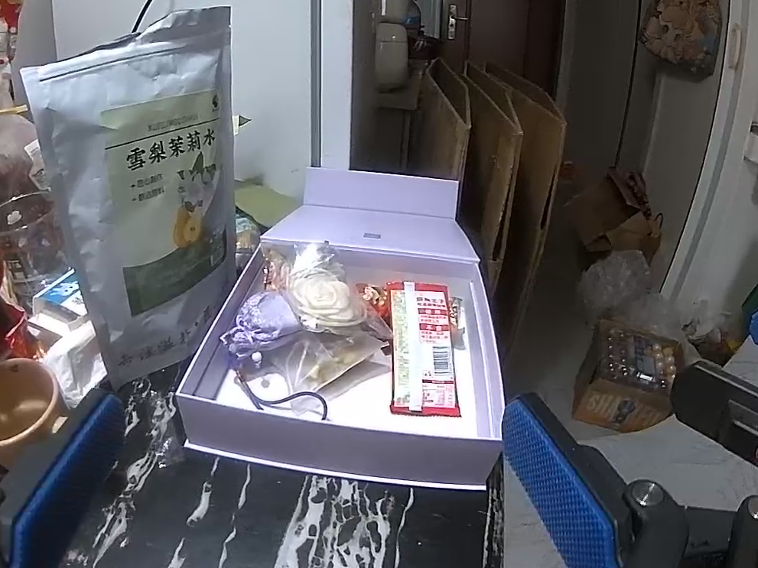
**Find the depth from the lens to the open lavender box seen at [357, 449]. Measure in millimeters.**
Looking through the camera, the open lavender box seen at [357, 449] is about 287 mm away.

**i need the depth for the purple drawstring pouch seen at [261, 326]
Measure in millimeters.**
The distance between the lens and the purple drawstring pouch seen at [261, 326] is 369 mm.

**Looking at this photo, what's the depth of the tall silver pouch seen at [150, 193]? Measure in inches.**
The range from the camera to the tall silver pouch seen at [150, 193] is 13.1 in.

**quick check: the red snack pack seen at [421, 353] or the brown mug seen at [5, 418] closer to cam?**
Looking at the red snack pack seen at [421, 353] and the brown mug seen at [5, 418], the camera sits closer to the brown mug.

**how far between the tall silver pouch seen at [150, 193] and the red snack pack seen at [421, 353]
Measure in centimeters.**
distance from the tall silver pouch seen at [150, 193] to the red snack pack seen at [421, 353] is roughly 25.2 cm

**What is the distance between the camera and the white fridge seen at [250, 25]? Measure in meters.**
The estimated depth of the white fridge seen at [250, 25] from the camera is 0.584 m.

